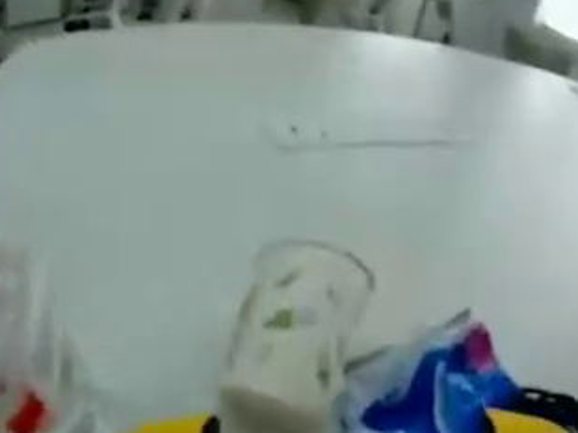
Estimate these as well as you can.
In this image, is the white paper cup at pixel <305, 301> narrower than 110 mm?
yep
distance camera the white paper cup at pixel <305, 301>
Around 7.1 in.
